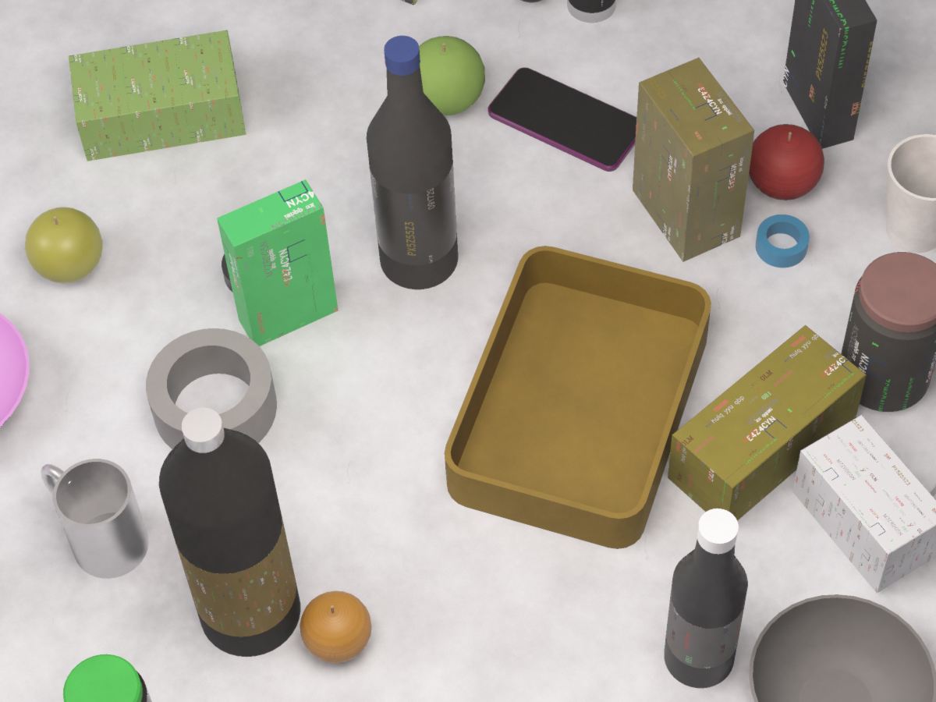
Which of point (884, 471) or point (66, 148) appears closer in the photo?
point (884, 471)

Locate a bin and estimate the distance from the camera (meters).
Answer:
(578,396), 1.919 meters

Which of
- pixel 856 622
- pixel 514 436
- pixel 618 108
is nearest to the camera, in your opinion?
pixel 856 622

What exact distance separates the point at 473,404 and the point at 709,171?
0.991 feet

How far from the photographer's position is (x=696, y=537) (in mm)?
1839

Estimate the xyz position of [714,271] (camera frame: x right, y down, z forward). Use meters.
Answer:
(0.236, -0.077, 1.996)

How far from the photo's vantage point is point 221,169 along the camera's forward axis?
2.082 m

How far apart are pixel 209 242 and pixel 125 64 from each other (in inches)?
8.13

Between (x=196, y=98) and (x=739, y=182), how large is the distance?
0.539 meters

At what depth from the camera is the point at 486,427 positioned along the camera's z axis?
1.904m

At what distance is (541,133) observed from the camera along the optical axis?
208.4cm

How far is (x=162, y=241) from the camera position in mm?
2035

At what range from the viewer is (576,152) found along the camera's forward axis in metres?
2.071

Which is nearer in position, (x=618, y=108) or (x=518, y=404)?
(x=518, y=404)

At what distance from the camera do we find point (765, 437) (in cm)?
180.4

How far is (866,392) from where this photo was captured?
1.882 m

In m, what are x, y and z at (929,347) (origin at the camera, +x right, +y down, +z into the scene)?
(0.403, -0.003, 1.820)

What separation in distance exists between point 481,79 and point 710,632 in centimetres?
66.6
